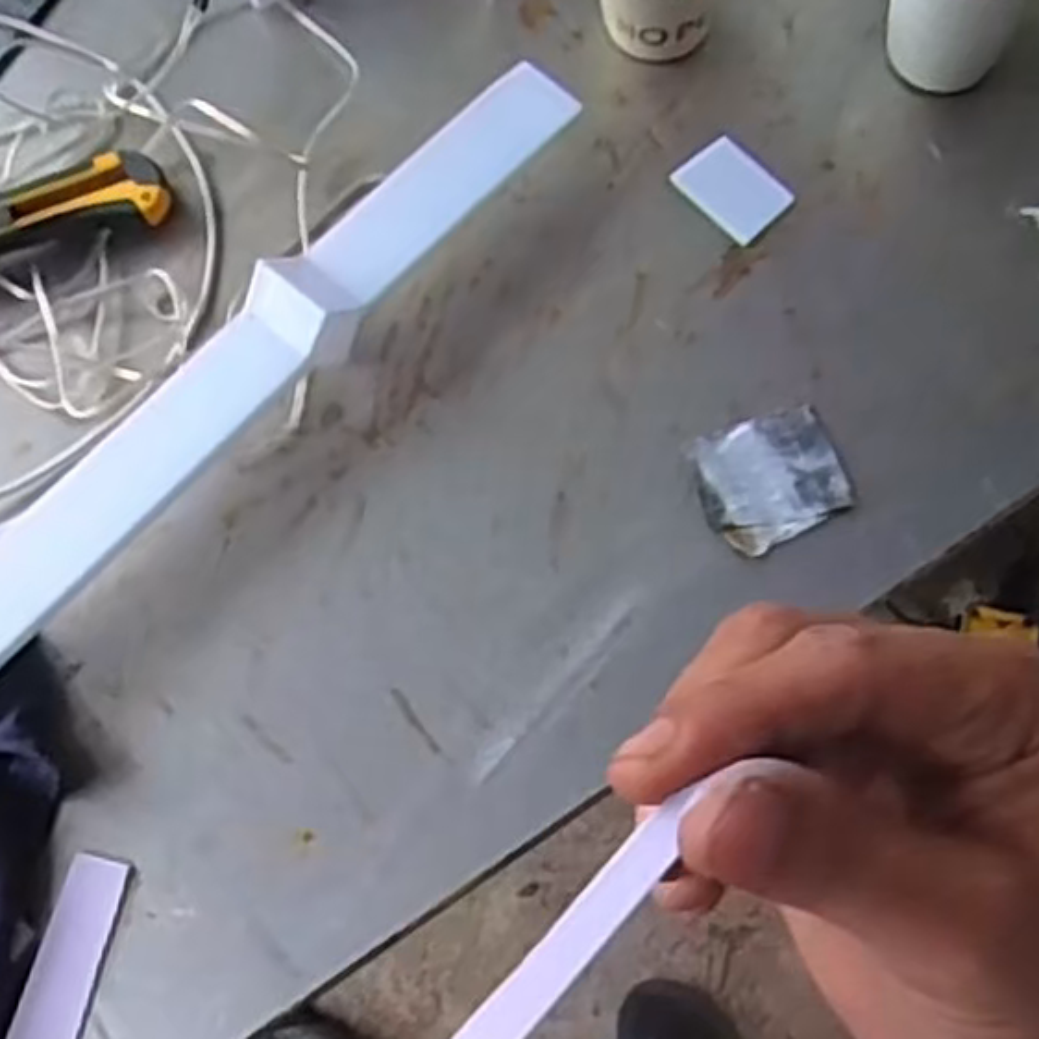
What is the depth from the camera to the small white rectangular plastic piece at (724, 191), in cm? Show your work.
Opposite edges: (694, 154), (771, 224)
Physical span parallel to the image plane ≈ 5.6 cm
Apparent span = √((771 - 694)² + (224 - 154)²) = 104 px
Focal length ≈ 1230 px
Distance = focal length · physical span / apparent span = 1230 · 5.6 / 104 = 66.2 cm
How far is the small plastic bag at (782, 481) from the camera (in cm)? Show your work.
Opposite edges: (702, 511), (838, 453)
Physical span parallel to the image plane ≈ 7.3 cm
Apparent span = √((838 - 702)² + (511 - 453)²) = 148 px
Distance = focal length · physical span / apparent span = 1230 · 7.3 / 148 = 60.7 cm
